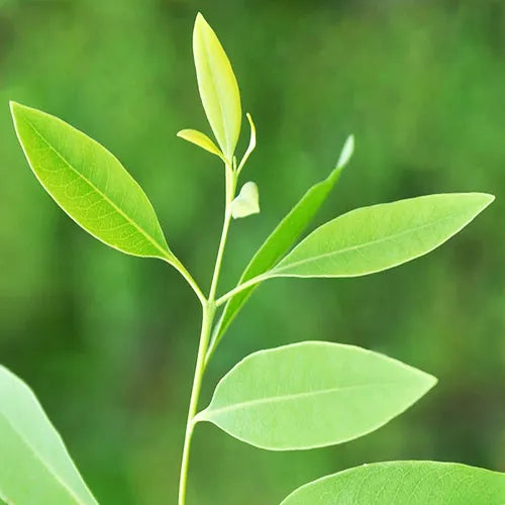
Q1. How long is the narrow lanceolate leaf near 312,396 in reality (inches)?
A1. 1.9

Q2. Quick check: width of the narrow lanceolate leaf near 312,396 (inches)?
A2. 0.8

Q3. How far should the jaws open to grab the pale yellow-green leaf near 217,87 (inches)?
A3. 0.3

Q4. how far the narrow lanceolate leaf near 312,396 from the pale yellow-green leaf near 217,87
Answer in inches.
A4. 2.7

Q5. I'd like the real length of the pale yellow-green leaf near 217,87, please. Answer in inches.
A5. 1.3

